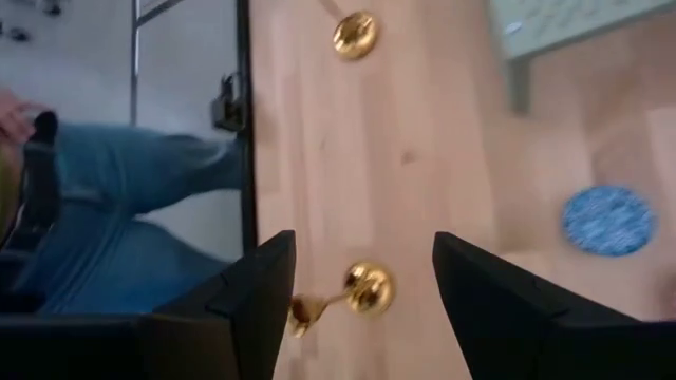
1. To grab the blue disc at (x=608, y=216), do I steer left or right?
Should be right.
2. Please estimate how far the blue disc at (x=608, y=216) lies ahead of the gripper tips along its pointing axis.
About 16.6 centimetres along the axis.
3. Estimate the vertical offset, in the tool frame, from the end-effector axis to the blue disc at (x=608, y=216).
Go 6.8 centimetres down.
